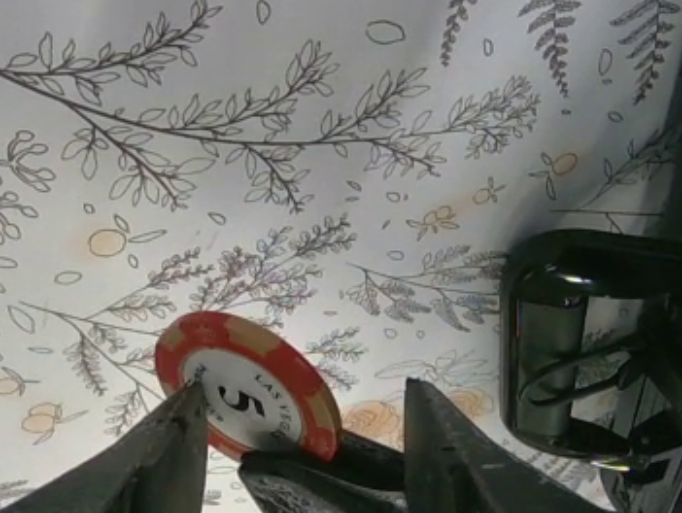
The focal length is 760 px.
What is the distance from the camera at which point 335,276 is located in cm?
22.6

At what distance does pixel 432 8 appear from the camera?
0.176 metres

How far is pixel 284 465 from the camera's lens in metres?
0.142

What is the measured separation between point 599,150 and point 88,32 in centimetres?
15.3

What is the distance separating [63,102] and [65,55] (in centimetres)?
1.0

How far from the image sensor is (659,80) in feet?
0.732

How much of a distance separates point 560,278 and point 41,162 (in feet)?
0.496

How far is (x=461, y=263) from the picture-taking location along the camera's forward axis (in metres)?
0.245

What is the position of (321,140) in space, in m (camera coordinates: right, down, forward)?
(-0.005, -0.028, 0.189)

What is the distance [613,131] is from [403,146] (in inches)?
2.80

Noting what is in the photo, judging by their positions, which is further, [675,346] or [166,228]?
[675,346]

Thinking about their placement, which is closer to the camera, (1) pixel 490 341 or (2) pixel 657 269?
(2) pixel 657 269

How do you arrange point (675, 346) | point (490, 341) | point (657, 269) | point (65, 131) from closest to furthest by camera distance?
point (65, 131) → point (657, 269) → point (675, 346) → point (490, 341)

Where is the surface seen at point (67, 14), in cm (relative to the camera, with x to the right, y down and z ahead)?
(-5.2, -4.6, 14.4)

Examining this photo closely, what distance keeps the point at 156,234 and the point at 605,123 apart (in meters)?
0.133

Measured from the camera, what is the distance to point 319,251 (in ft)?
0.707

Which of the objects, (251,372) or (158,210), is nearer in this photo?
(251,372)

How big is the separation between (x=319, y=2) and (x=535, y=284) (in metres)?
0.117

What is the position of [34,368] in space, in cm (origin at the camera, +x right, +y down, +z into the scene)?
(-8.3, 3.0, 20.2)

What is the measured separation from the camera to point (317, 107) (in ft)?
0.597

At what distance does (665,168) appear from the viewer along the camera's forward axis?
254 mm

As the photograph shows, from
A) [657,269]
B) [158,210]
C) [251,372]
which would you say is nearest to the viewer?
[251,372]

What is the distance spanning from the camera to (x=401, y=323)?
0.835 feet
